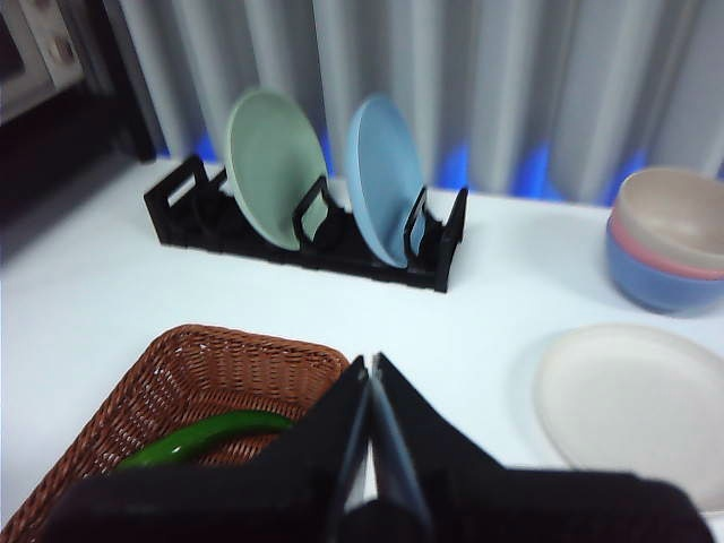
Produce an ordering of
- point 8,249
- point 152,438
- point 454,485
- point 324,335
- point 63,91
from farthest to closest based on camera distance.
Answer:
1. point 63,91
2. point 8,249
3. point 324,335
4. point 152,438
5. point 454,485

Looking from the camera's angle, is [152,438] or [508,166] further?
[508,166]

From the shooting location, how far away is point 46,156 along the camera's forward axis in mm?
711

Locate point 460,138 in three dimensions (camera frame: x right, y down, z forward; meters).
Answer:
(0.129, -0.189, 0.735)

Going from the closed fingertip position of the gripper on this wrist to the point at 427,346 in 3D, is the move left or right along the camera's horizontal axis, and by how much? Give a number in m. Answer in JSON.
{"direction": "right", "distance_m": 0.058}

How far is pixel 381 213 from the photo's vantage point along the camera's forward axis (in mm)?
598

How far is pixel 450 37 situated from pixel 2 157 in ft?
1.96

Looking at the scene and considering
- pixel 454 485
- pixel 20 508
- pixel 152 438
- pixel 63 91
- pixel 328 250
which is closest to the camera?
pixel 454 485

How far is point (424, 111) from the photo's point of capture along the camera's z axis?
0.69m

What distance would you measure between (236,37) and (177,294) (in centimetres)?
37.9

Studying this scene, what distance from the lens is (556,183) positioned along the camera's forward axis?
2.397 feet

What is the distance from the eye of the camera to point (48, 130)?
726 mm

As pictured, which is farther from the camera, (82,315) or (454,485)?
(82,315)

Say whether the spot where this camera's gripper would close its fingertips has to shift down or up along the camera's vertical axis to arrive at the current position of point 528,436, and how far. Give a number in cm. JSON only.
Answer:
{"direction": "down", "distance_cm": 11.9}

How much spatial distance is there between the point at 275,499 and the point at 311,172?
654mm

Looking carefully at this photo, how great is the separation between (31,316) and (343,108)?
1.547 ft

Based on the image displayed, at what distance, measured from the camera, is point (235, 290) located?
2.024ft

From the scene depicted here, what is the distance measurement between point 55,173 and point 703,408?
842mm

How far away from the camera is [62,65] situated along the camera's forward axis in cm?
74.6

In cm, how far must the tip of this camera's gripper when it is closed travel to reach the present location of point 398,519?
4.4

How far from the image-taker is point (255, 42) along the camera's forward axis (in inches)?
27.54

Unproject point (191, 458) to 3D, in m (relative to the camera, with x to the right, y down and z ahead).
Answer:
(-0.145, 0.153, 0.414)

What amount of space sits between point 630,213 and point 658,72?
0.23 metres

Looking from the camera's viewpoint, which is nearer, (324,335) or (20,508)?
(20,508)

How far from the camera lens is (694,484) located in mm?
411

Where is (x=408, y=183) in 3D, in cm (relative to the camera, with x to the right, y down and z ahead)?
(4.8, -11.0, 65.0)

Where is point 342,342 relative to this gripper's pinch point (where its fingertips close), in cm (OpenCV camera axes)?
(-3.2, 4.8, 42.4)
